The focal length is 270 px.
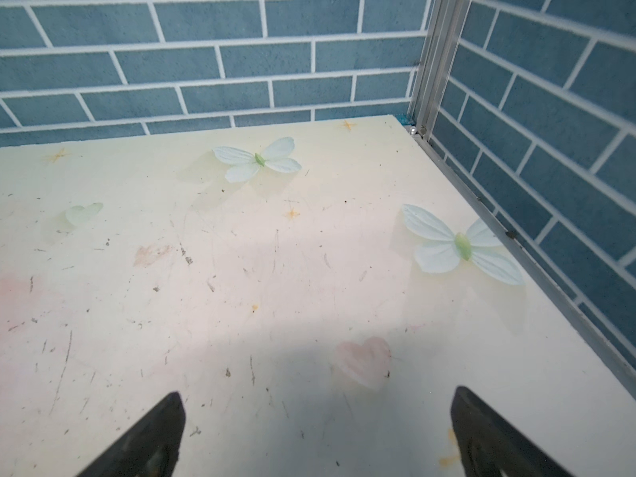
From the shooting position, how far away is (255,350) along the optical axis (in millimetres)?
178

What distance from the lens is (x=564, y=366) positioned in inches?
7.09

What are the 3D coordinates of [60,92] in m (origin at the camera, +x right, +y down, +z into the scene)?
(-0.332, -0.176, 0.338)

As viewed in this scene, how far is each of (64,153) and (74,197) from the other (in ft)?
0.332

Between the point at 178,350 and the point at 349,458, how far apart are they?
0.404 feet

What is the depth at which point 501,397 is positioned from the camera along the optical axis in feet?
0.543

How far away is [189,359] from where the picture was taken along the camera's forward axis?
17.2 cm

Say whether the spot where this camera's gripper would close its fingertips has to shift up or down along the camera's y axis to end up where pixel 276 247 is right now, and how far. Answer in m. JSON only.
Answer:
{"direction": "up", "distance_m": 0.045}

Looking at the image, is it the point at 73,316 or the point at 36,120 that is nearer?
the point at 73,316

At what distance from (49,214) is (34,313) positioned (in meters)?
0.116

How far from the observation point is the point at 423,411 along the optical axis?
0.518 feet

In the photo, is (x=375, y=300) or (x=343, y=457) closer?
(x=343, y=457)

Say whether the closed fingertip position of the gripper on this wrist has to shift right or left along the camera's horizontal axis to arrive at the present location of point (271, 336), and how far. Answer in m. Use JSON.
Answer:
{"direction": "left", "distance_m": 0.030}

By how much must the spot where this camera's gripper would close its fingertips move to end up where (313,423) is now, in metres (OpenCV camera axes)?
(-0.001, 0.046, 0.058)

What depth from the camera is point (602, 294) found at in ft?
0.805

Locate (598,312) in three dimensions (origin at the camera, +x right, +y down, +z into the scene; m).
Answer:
(0.255, 0.063, 0.250)

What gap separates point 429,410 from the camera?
15.9 cm

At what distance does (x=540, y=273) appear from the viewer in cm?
29.3

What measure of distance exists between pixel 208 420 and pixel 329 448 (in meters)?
0.070

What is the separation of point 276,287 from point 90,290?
0.482 feet

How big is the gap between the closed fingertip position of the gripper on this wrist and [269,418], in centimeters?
7.8

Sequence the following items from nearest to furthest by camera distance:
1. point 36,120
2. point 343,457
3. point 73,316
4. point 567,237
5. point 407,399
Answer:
point 343,457, point 407,399, point 73,316, point 567,237, point 36,120

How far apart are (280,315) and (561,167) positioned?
29.6 cm

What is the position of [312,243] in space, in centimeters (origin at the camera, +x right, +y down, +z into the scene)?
(-0.5, 0.5, 24.4)

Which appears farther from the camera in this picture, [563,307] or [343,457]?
[563,307]

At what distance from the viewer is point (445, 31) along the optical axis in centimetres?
36.8

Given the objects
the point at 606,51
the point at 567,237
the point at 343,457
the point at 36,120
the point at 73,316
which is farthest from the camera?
the point at 36,120
